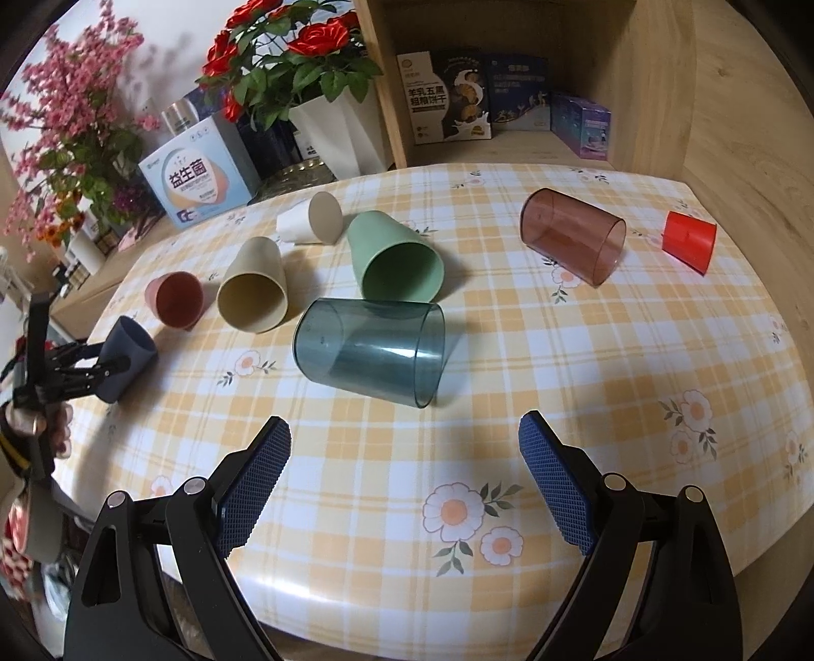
Operator: Suppose the red cup @ [173, 297] and the teal cup @ [382, 350] were shifted, keeping their distances from the camera, so it looked straight through both. Which would be in front, the teal cup @ [382, 350] or the red cup @ [173, 297]?
Robot: The teal cup
Operator: If the green cup @ [397, 265] tows the red cup @ [173, 297] behind it, which way is the pair heading in the image, right or left?
Robot: Right
Operator: If the red cup @ [173, 297] were pushed straight toward the green cup @ [397, 265], which way would it move from the camera's view, left or right?
Robot: Right
